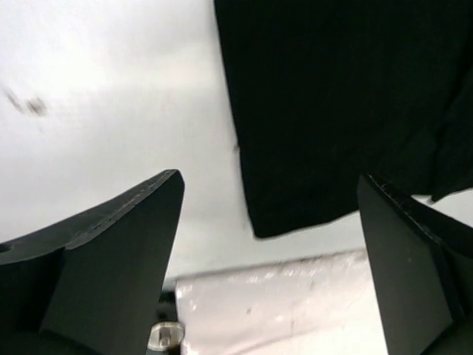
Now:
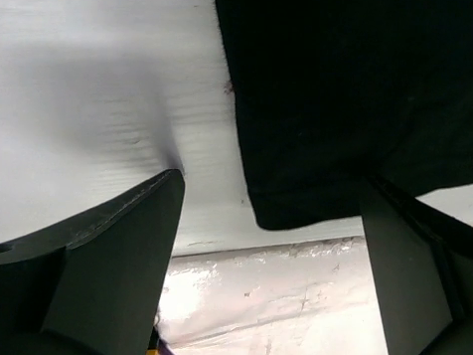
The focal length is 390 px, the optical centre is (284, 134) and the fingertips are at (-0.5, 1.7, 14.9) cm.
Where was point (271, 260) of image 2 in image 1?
[263, 278]
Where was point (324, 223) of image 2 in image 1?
[306, 234]
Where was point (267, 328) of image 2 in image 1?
[268, 348]
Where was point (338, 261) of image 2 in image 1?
[312, 280]
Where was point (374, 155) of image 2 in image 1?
[320, 187]
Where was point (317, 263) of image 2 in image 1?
[297, 282]
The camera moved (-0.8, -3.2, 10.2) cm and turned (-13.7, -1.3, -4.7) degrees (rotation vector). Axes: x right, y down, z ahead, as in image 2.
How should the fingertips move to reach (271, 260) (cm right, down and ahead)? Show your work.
Same point in image 1: (263, 278)
Lens distortion: small
Corrected for the turn = (263, 278) rotated by (13.7, 1.3, 4.7) degrees = (265, 177)
Disparity in y = 177 - 260 = -83 px
Pixels from centre = 177 - 134 = 43 px
Depth = (focal length * move down - pixels from centre * move ahead) / disparity = (390 * (-3.2) - 43 * 10.2) / (-83) = (-1248 - 438.6) / (-83) = -1686.6 / (-83) = 20.3 cm
Right of the camera = (x - centre x) * depth / focal length = (271 - 284) * 20.3 / 390 = -0.7 cm
Down from the camera = (y - centre y) * depth / focal length = (260 - 134) * 20.3 / 390 = 6.6 cm
From the fingertips = (right, down, depth) - fingertips = (-0.7, 6.6, 20.3) - (-0.5, 1.7, 14.9) = (-0.2, 4.9, 5.4) cm
Would closing now pinch that exact spot? no
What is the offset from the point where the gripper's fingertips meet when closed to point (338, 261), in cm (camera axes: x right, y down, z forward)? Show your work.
Same point in image 1: (312, 280)
Lens distortion: small
Corrected for the turn = (312, 280) rotated by (13.7, 1.3, 4.7) degrees = (311, 183)
Disparity in y = 183 - 261 = -78 px
Pixels from centre = 183 - 134 = 49 px
Depth = (focal length * move down - pixels from centre * move ahead) / disparity = (390 * (-3.2) - 49 * 10.2) / (-78) = (-1248 - 499.8) / (-78) = -1747.8 / (-78) = 22.4 cm
Right of the camera = (x - centre x) * depth / focal length = (338 - 284) * 22.4 / 390 = 3.1 cm
Down from the camera = (y - centre y) * depth / focal length = (261 - 134) * 22.4 / 390 = 7.3 cm
From the fingertips = (right, down, depth) - fingertips = (3.1, 7.3, 22.4) - (-0.5, 1.7, 14.9) = (3.6, 5.6, 7.5) cm
Would closing now pinch that exact spot? no
